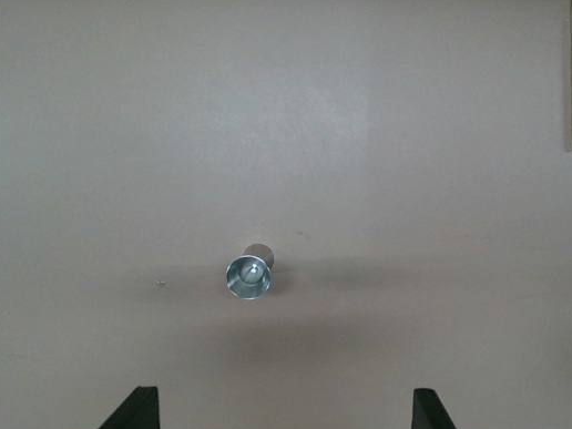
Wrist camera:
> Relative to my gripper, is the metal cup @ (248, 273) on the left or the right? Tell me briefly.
To grasp the metal cup @ (248, 273), the jaws have to slide left.
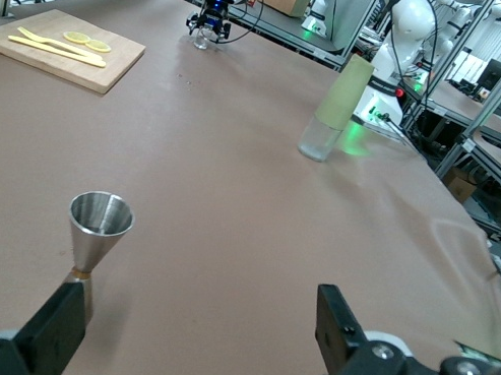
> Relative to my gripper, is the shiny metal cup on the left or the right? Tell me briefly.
To grasp the shiny metal cup, the jaws have to slide left.
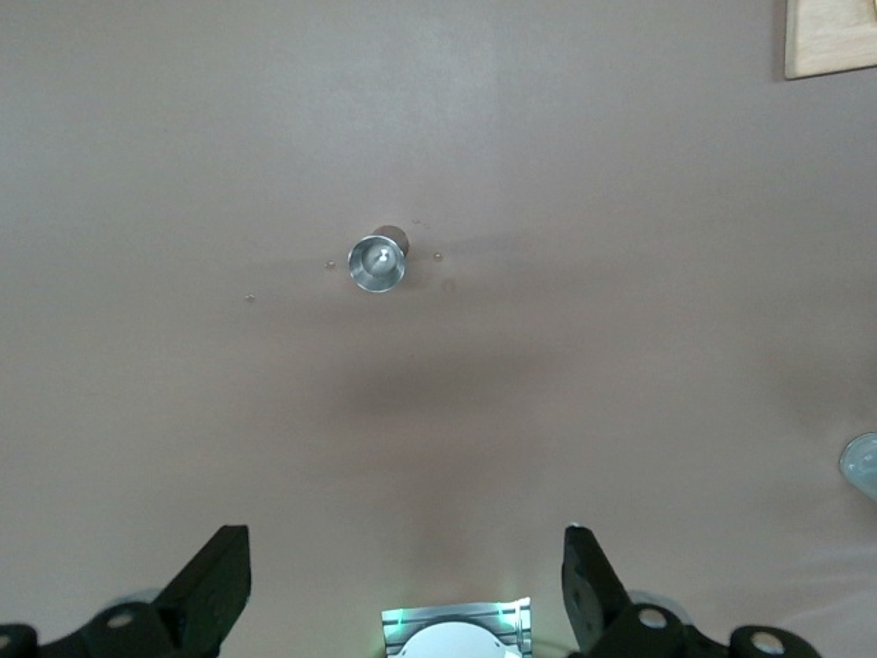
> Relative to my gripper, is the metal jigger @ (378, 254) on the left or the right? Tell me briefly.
To grasp the metal jigger @ (378, 254), the jaws have to slide left.
